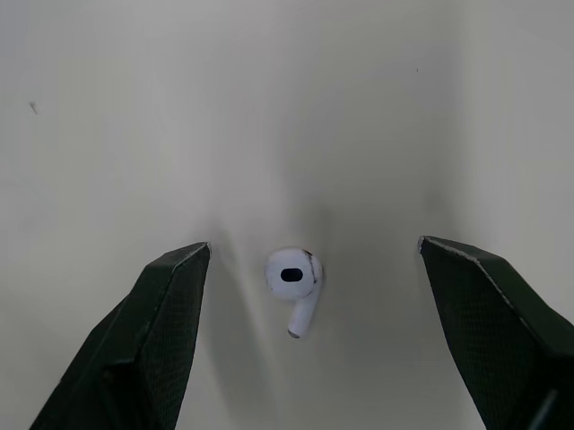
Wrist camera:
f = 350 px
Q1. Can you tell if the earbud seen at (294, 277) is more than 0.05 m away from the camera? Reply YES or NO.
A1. YES.

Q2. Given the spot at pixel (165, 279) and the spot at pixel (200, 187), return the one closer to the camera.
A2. The spot at pixel (165, 279).

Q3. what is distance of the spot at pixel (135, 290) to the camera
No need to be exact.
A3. 0.07 m.

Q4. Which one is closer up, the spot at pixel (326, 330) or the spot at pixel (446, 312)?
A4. The spot at pixel (446, 312).

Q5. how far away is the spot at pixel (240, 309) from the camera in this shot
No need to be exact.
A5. 0.11 m.

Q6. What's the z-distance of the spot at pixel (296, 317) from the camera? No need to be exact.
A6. 0.11 m.

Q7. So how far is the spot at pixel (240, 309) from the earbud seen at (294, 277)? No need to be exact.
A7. 0.02 m.

